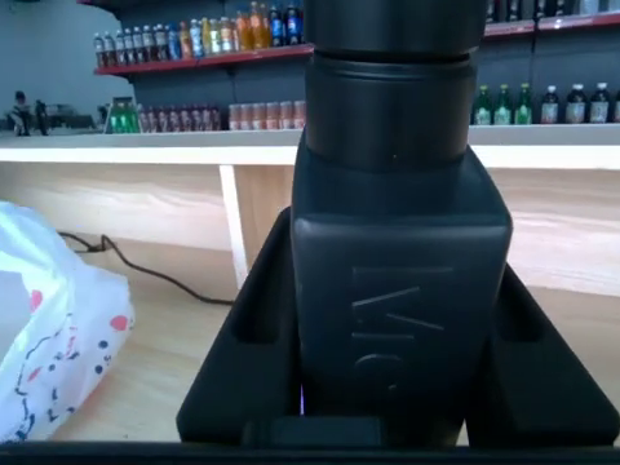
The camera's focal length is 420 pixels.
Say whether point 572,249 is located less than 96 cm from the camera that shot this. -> Yes
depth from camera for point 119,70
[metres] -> The distance between the lens and point 119,70 is 2.432 m.
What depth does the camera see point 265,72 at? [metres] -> From the lens, point 265,72 is about 2.223 m away.
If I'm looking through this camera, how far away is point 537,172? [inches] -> In this image, the depth of point 537,172 is roughly 15.9 in.
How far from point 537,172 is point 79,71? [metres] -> Point 79,71 and point 537,172 sit about 3.054 m from each other.
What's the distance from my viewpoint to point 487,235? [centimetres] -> In camera coordinates, point 487,235 has a depth of 6.3 cm.
